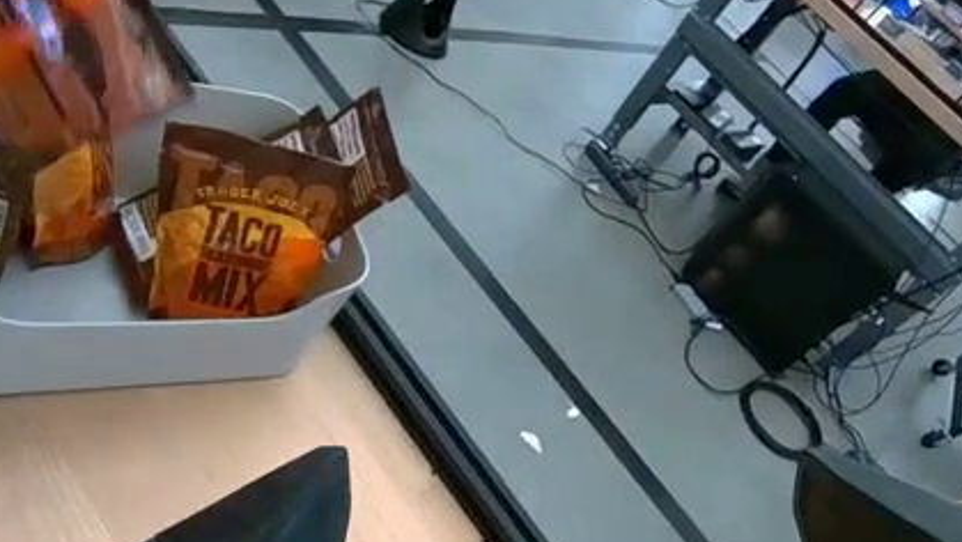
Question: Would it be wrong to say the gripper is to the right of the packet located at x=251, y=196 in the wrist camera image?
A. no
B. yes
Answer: A

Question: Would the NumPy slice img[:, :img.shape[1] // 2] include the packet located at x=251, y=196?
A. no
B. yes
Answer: B

